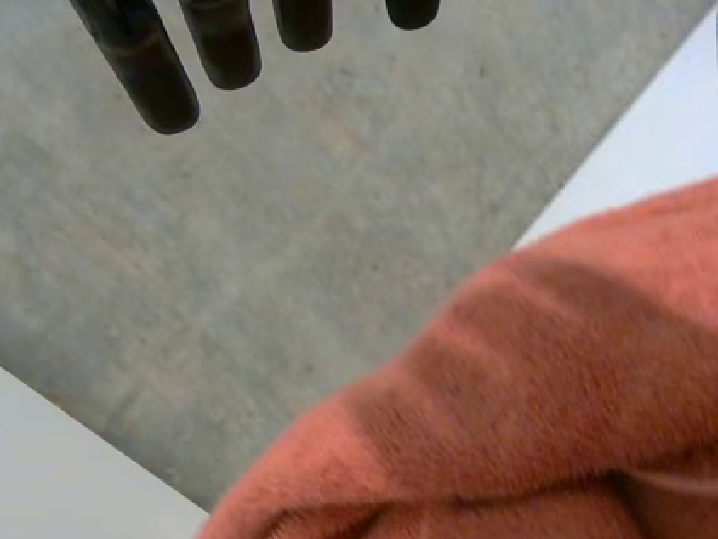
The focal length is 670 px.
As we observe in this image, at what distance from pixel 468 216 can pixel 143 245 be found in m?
0.22

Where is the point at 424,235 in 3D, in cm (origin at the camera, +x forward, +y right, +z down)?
(47.8, 4.7, -2.4)

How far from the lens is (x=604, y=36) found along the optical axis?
0.48 m

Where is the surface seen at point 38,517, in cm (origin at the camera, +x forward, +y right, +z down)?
(33.0, -15.1, 11.8)

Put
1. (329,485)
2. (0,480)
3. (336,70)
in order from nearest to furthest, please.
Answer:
(329,485) → (0,480) → (336,70)

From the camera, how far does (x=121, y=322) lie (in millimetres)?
462

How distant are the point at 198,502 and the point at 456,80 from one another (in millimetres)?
346

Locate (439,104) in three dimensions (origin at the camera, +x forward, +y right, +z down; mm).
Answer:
(471, 58, -117)

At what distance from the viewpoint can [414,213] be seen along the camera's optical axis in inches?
18.72

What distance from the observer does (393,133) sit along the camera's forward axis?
1.540ft

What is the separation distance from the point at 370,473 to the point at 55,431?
29.2 centimetres

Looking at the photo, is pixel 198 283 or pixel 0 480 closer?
pixel 0 480

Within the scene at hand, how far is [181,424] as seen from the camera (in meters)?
0.47

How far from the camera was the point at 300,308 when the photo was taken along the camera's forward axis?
1.554ft

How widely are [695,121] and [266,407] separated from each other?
34.4cm

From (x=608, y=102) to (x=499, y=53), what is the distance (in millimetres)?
91

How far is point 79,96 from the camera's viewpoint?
0.45 metres

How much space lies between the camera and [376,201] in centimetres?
47.2

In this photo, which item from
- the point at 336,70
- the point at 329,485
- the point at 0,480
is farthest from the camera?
the point at 336,70

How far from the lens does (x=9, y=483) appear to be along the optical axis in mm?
339

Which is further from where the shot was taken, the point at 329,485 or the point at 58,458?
the point at 58,458
